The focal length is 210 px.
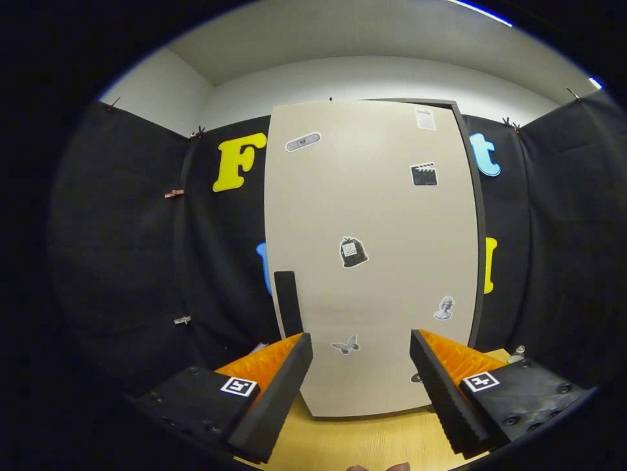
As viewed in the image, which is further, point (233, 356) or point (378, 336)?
point (233, 356)

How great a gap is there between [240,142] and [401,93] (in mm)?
909

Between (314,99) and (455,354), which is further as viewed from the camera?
(314,99)

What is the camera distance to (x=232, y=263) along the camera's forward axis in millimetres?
969

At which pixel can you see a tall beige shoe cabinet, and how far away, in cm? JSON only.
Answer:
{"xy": [370, 255], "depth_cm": 32.6}

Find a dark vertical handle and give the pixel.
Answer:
(287, 302)

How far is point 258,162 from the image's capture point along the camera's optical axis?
0.975 m

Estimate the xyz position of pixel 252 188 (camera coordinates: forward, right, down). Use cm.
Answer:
(97.6, -29.8, -25.2)

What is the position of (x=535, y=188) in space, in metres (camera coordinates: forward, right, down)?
(0.598, 1.070, -0.302)

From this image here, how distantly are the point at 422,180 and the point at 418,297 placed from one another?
0.229m

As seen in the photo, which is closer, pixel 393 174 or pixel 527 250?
pixel 393 174

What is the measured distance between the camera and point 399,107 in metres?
0.323

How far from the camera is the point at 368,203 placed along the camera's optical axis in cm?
32.9

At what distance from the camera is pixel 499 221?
0.720 meters

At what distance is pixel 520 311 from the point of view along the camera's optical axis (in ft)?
2.151

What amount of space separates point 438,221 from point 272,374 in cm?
33.6

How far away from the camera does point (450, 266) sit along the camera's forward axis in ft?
0.988

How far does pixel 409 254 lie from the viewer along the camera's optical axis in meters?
0.316

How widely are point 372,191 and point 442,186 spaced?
125 mm
